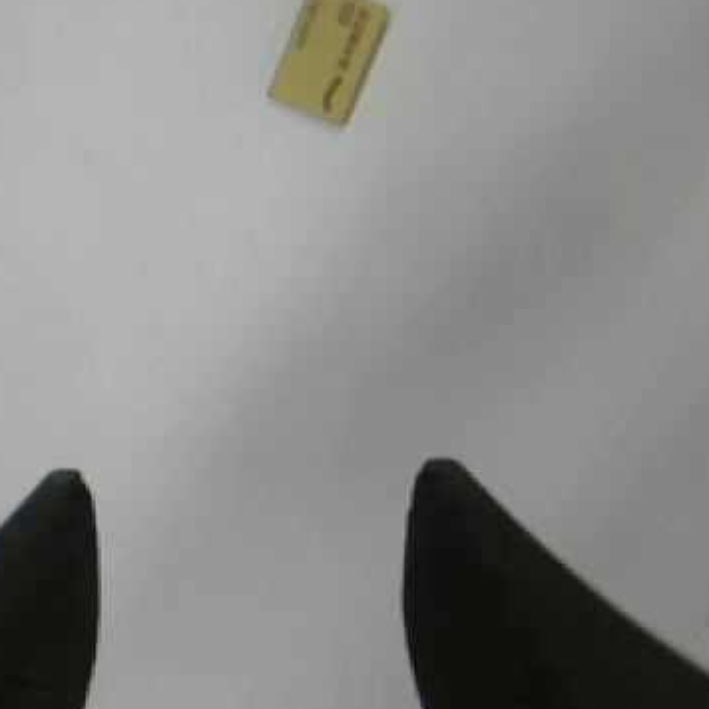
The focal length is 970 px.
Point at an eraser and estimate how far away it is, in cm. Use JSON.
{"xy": [331, 48], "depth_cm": 24.6}
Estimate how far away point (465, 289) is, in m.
0.272
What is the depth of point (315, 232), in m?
0.269
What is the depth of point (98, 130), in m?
0.264
